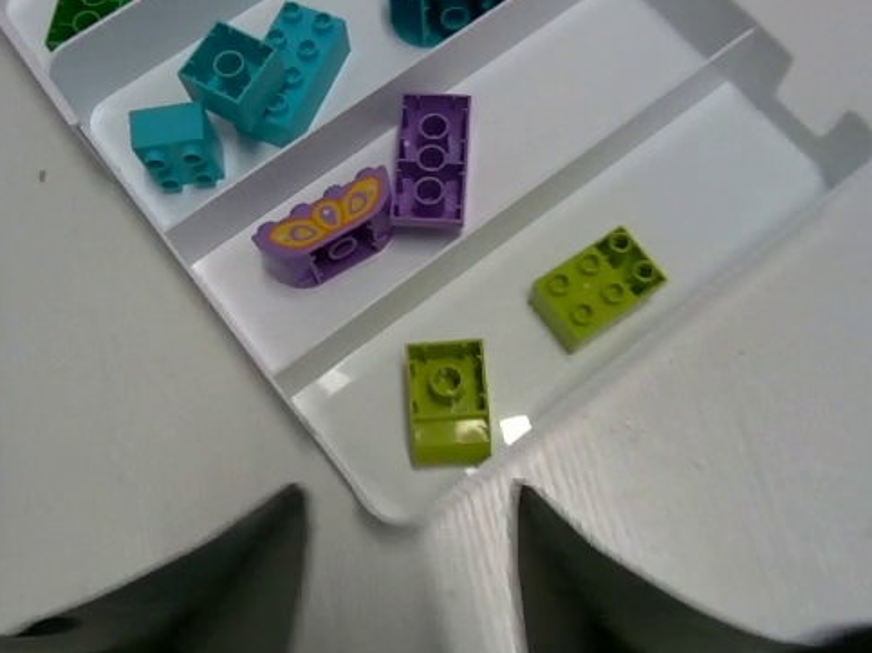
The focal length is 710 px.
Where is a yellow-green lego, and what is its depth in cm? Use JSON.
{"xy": [448, 403], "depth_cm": 28.4}
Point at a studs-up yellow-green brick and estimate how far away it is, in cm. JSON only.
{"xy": [589, 294], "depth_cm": 29.4}
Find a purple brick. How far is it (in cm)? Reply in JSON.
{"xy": [436, 119], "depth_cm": 31.3}
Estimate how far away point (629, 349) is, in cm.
30.4
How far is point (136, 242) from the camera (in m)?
0.33
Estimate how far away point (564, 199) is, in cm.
32.5
